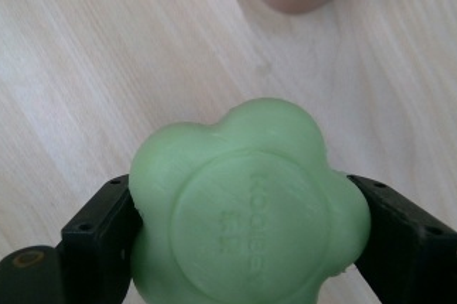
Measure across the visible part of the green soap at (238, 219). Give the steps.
Physical span ≈ 5.6 cm
Opposite edges: (144, 222), (368, 215)
Span in the image = sqrt((368 - 144)^2 + (222 - 215)^2) = 224 px
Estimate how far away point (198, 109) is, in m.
0.15
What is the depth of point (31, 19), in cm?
14.0
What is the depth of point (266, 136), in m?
0.07
